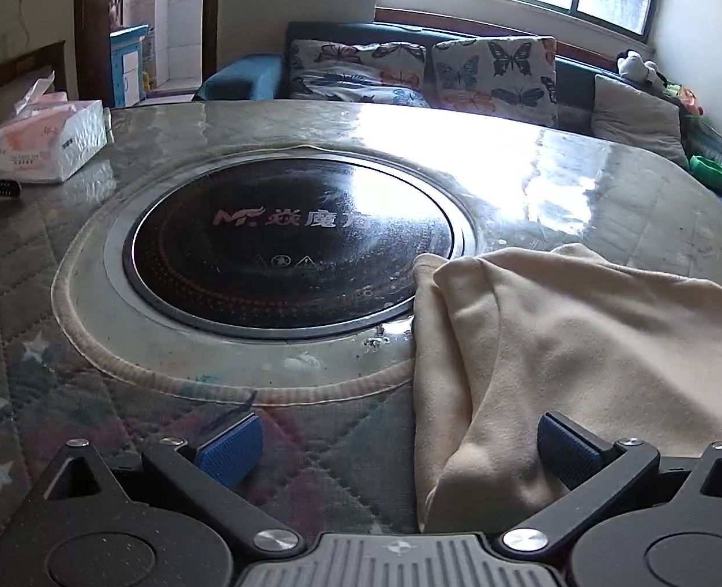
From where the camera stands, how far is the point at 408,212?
1.031ft

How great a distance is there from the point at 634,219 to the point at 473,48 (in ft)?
5.555

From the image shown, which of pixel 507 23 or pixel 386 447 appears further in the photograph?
pixel 507 23

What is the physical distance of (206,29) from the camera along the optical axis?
172.7cm

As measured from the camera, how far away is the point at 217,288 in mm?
232

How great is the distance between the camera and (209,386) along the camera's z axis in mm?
173

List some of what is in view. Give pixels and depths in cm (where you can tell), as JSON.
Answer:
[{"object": "table", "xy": [24, 277]}, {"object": "round black cooktop", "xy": [289, 248], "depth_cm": 26.6}]

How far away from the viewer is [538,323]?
0.183m

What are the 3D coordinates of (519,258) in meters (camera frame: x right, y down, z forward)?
(0.086, -0.020, 0.222)

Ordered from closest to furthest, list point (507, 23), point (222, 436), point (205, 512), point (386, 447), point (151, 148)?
point (205, 512), point (222, 436), point (386, 447), point (151, 148), point (507, 23)

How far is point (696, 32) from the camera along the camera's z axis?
1712 millimetres

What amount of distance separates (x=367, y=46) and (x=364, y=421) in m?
1.902

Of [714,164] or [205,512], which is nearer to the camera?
[205,512]

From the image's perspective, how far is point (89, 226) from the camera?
273 millimetres

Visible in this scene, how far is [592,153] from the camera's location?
50.7cm

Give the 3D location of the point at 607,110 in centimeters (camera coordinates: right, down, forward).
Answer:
(123.4, -96.5, 178.5)

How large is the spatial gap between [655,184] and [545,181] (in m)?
0.213

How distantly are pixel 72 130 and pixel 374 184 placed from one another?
30.4 cm
